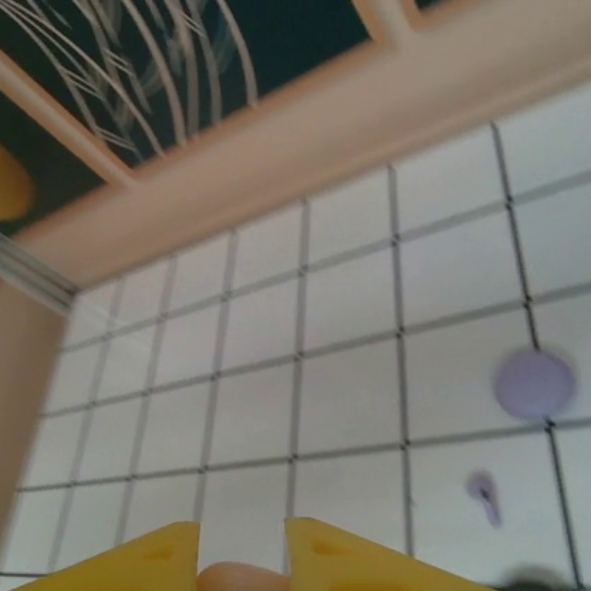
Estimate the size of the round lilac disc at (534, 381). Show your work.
Actual size ≈ 5.1 cm
Edge pixels: (534, 347), (534, 421)
Size in the image = 421 - 347 = 74 px
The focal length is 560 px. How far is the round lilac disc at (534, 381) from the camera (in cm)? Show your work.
Distance = focal length * actual size / size in the image = 560 * 5.1 / 74 = 38.6 cm
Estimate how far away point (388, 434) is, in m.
0.439
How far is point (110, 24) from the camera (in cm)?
51.5
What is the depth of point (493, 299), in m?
0.438
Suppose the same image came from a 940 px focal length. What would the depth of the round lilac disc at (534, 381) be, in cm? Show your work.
Distance = focal length * actual size / size in the image = 940 * 5.1 / 74 = 64.8 cm
